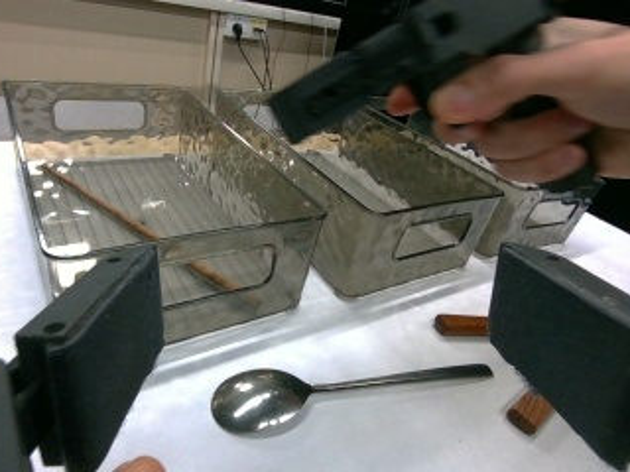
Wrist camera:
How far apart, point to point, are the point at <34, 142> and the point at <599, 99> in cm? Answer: 42.2
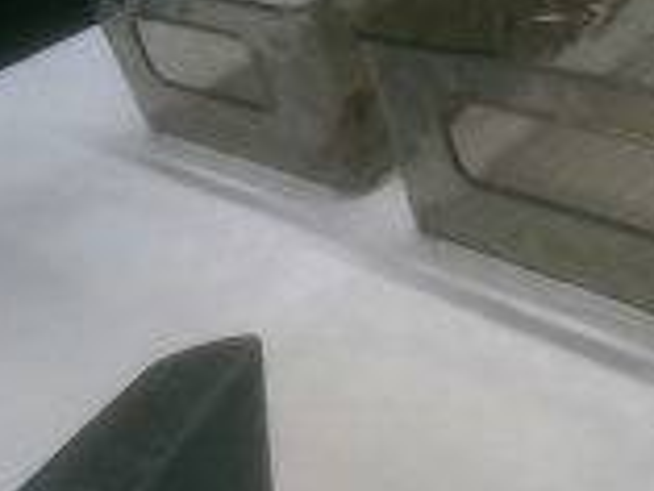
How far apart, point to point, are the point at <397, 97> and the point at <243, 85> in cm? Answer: 9.8
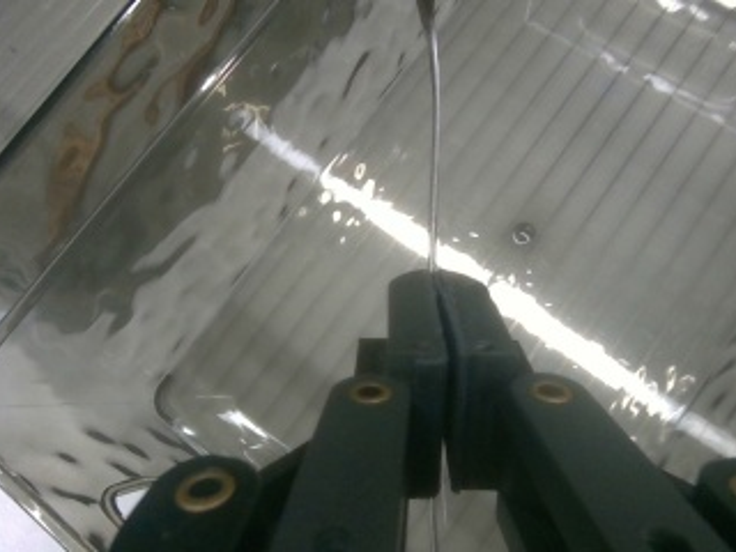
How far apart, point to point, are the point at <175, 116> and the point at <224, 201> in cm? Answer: 3.7
